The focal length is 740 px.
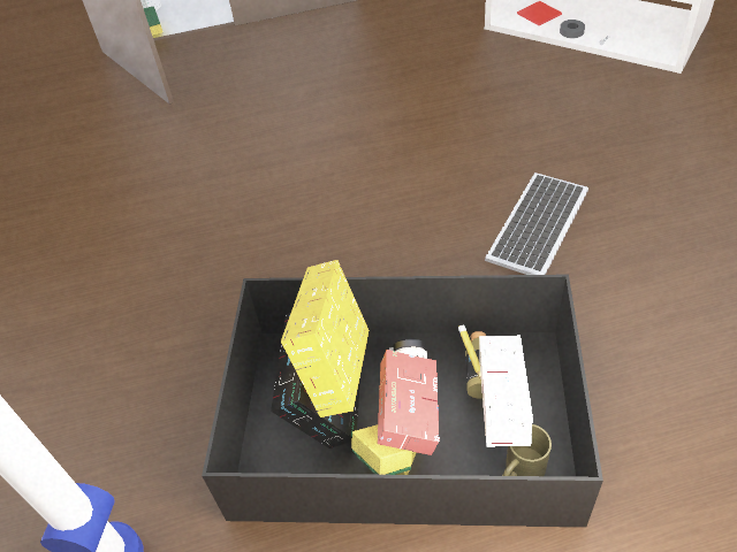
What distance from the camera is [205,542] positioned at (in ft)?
4.080

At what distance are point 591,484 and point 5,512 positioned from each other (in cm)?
99.6

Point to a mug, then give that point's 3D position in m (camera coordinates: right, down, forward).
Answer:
(530, 453), at (0.282, 0.311, 1.296)

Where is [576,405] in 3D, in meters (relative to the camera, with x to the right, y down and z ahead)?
(0.351, 0.219, 1.255)

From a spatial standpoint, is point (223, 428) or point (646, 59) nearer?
point (223, 428)

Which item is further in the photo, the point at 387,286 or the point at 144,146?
the point at 144,146

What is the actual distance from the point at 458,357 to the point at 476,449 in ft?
0.652

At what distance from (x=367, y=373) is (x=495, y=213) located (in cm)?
51.5

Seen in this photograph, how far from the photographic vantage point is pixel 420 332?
4.891ft

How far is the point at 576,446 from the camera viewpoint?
126.0cm

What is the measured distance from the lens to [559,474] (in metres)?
1.271

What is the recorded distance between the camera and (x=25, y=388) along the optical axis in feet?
4.853

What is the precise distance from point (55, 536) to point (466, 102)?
1.430 meters

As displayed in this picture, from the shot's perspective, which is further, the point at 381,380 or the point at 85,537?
the point at 381,380

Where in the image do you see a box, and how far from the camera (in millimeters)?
[327, 339], 1158 millimeters

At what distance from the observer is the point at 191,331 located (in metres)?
1.541

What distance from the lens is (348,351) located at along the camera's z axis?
123.7 cm

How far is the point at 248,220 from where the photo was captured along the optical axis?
5.737 ft

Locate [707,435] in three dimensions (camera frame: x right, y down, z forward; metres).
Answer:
(0.594, 0.280, 1.301)

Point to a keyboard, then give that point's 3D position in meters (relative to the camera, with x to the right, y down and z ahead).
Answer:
(537,225), at (0.373, -0.111, 1.642)
